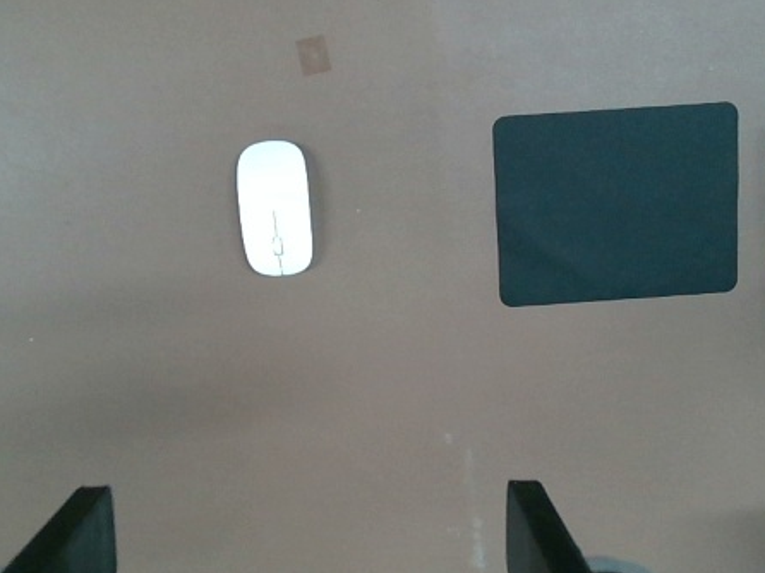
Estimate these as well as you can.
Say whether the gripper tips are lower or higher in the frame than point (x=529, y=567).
higher

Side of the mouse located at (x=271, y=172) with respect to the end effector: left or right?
left

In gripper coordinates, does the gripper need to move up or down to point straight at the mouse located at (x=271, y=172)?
up

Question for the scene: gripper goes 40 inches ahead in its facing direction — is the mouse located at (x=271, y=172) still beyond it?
no

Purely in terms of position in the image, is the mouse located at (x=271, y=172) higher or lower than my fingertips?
higher

